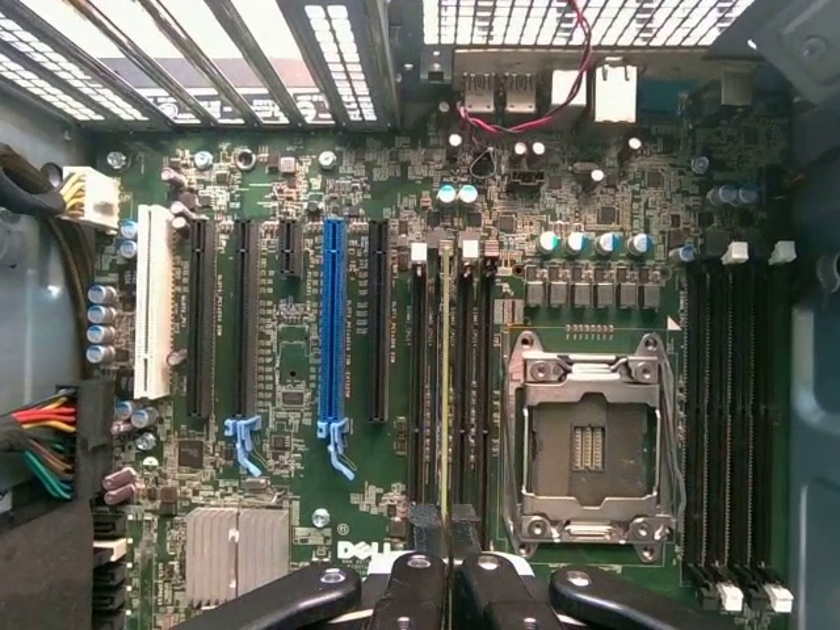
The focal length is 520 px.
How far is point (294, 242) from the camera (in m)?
0.233
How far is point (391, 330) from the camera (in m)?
0.238
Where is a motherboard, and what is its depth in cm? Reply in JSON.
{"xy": [526, 334], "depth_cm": 23.6}
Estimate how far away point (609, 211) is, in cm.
23.5
